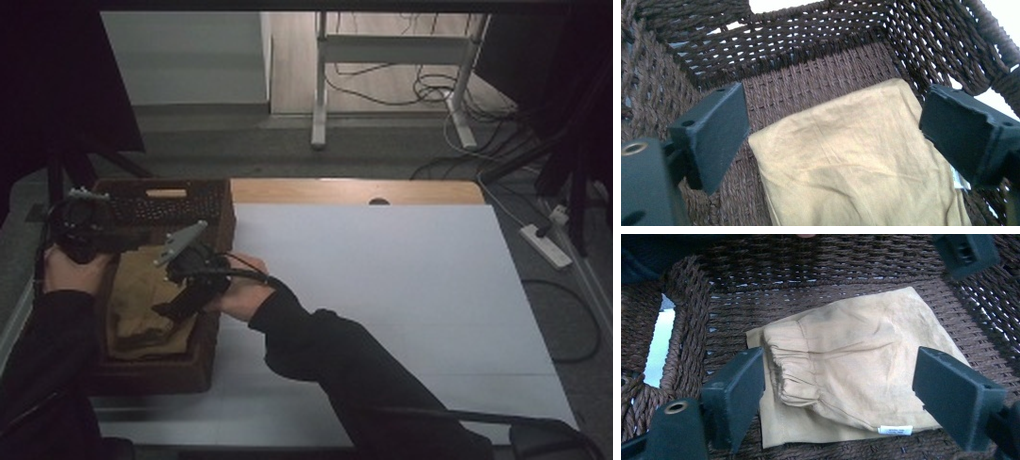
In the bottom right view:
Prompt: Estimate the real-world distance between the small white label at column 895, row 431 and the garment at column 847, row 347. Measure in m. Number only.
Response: 0.091

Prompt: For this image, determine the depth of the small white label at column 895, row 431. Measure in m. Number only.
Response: 0.167

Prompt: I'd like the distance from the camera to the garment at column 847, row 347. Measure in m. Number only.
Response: 0.218

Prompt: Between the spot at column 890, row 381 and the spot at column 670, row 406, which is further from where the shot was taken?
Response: spot at column 890, row 381

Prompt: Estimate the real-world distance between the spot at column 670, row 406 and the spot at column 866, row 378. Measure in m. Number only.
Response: 0.170

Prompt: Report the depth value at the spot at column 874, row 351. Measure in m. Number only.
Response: 0.226

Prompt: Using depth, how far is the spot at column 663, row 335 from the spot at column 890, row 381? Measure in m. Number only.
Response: 0.268

